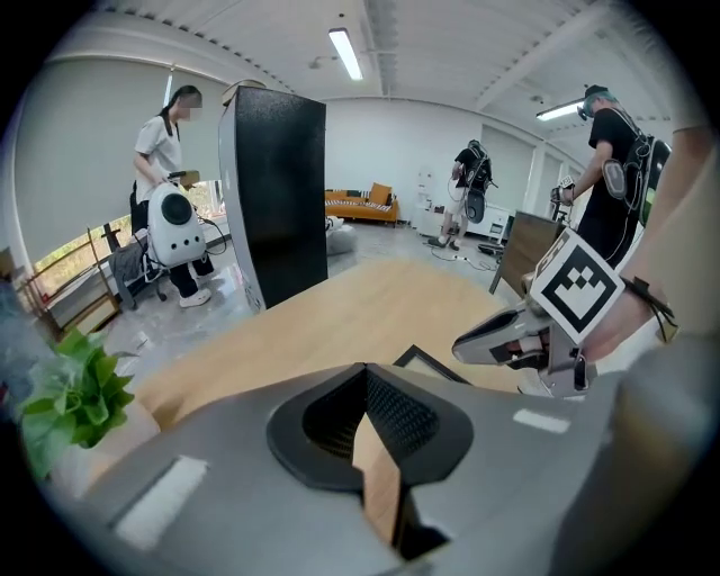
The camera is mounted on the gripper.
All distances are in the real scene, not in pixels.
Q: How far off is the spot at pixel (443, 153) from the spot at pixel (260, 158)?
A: About 3.71 meters.
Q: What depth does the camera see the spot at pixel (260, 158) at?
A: The spot at pixel (260, 158) sits about 0.43 meters away.
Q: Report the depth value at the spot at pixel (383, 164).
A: It's roughly 3.00 meters from the lens.
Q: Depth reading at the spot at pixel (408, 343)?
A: Looks like 0.30 meters.
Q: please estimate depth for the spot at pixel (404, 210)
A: 3.43 meters or so.
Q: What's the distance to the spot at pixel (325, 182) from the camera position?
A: The spot at pixel (325, 182) sits about 3.32 meters away.
